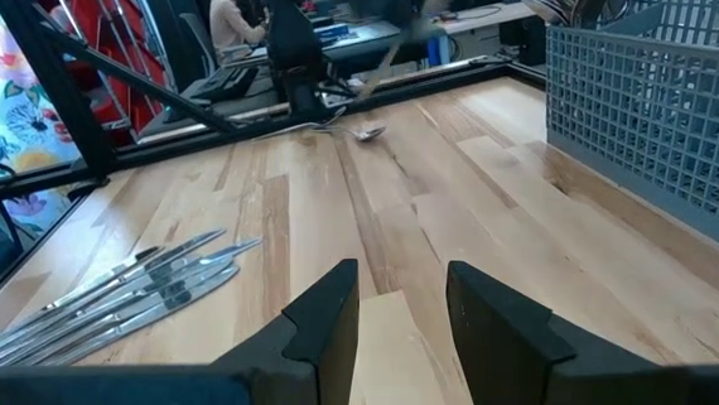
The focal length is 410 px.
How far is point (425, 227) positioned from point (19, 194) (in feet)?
2.101

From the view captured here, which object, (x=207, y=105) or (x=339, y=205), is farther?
(x=207, y=105)

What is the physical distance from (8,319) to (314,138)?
430 mm

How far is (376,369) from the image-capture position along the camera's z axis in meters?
0.256

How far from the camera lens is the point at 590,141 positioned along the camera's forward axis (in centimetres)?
40.0

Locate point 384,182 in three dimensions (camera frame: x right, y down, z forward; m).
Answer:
(0.029, -0.023, 0.477)

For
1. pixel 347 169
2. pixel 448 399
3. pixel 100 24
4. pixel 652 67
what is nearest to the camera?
pixel 448 399

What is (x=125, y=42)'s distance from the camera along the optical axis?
2200mm

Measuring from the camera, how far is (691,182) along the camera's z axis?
0.297 meters

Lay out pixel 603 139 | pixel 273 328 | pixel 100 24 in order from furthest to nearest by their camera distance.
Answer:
1. pixel 100 24
2. pixel 603 139
3. pixel 273 328

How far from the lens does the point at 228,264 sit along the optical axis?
393mm

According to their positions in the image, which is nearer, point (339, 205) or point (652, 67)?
point (652, 67)

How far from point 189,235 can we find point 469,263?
30.6 centimetres

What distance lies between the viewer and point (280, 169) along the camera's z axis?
1.868 feet

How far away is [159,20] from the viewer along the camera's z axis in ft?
8.555

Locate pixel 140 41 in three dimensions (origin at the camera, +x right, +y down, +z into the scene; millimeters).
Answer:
(-1237, -913, 2355)

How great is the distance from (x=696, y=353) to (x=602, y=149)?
21.9cm

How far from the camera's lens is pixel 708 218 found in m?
0.291

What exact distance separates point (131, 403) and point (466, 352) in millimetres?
72

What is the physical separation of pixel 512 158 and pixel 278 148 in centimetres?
35.5

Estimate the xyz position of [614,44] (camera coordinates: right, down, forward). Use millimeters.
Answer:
(216, -133, 341)

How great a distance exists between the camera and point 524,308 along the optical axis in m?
0.076
